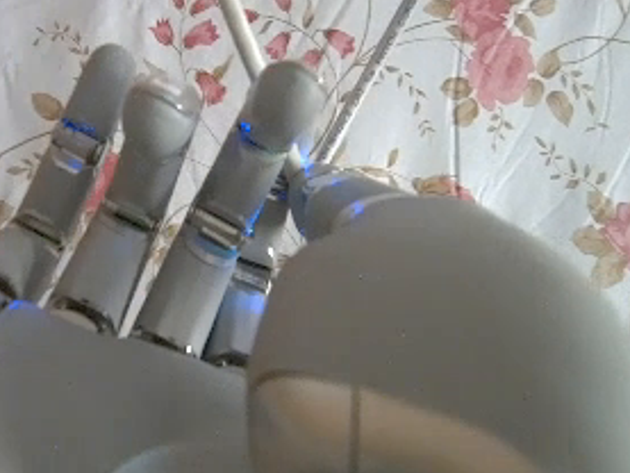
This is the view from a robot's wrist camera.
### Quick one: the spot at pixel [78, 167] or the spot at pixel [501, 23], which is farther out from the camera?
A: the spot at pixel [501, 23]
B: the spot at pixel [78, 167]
A

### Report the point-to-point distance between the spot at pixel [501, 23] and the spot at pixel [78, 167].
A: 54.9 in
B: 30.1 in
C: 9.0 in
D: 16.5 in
D

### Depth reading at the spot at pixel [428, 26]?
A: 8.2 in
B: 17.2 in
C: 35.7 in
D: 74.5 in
B

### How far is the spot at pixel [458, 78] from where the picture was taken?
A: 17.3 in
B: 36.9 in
A

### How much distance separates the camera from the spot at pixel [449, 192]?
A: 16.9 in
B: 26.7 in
A

